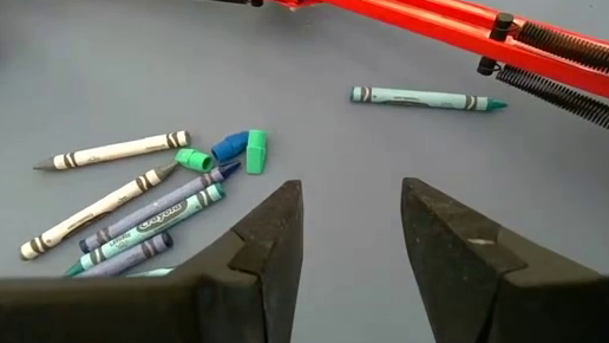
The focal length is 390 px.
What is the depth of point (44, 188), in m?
0.219
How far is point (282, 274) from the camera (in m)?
0.078
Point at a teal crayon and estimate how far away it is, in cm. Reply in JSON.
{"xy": [427, 99], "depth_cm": 22.4}
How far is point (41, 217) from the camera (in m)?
0.212
